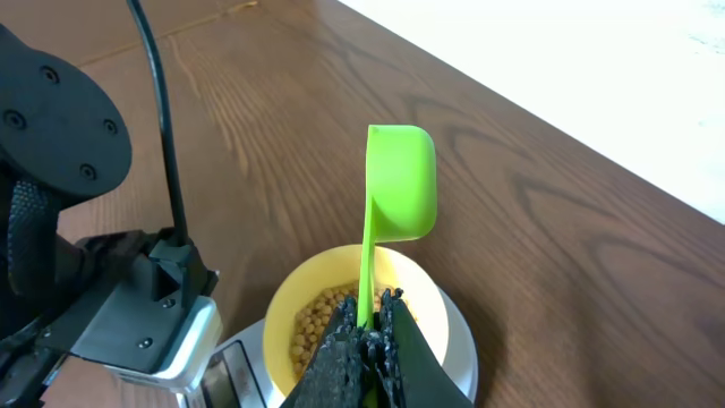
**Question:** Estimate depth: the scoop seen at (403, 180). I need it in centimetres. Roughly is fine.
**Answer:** It's about 11 centimetres away.

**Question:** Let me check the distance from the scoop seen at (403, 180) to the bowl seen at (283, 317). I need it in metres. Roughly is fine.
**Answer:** They're about 0.18 metres apart.

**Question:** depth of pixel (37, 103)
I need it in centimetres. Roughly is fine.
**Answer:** Depth: 13 centimetres.

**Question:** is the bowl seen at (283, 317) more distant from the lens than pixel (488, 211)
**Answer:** No.

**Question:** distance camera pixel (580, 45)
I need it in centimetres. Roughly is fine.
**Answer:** Its depth is about 38 centimetres.

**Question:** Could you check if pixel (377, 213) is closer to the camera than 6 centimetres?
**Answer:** No.

